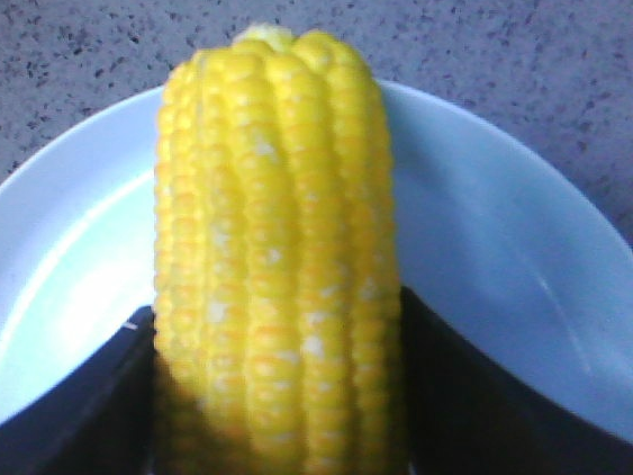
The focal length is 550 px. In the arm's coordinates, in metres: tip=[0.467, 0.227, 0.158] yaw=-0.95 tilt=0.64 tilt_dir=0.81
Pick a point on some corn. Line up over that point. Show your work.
Corn: pixel (277, 303)
Spot straight below the gripper: (283, 343)
Gap right in the picture: about 0.003 m
Gap up in the picture: about 0.005 m
Picture right, in the arm's axes = (cos(yaw), sin(yaw)) = (cos(-0.95), sin(-0.95)) = (0.582, -0.813)
Picture up, in the arm's axes = (-sin(yaw), cos(yaw)) = (0.813, 0.582)
Move = gap right * picture right + gap up * picture up = 0.003 * (0.582, -0.813) + 0.005 * (0.813, 0.582) = (0.006, 0.000) m
Target = tip + move = (0.467, 0.227) + (0.006, 0.000) = (0.473, 0.227) m
Length of the move = sqrt(0.006^2 + 0.000^2) = 0.006 m
Lined up before moving (within 0.02 m)? 0.006 < 0.02, so yes
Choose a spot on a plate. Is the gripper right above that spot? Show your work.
Plate: pixel (506, 250)
Spot straight below the gripper: (283, 343)
Gap right in the picture: about 0.052 m
Gap up in the picture: about 0.022 m
Picture right, in the arm's axes = (cos(yaw), sin(yaw)) = (cos(-0.95), sin(-0.95)) = (0.582, -0.813)
Picture up, in the arm's axes = (-sin(yaw), cos(yaw)) = (0.813, 0.582)
Move = gap right * picture right + gap up * picture up = 0.052 * (0.582, -0.813) + 0.022 * (0.813, 0.582) = (0.048, -0.029) m
Target = tip + move = (0.467, 0.227) + (0.048, -0.029) = (0.515, 0.198) m
Length of the move = sqrt(0.048^2 + (-0.029)^2) = 0.056 m
Lined up (within 0.02 m)? 0.056 >= 0.02, so no
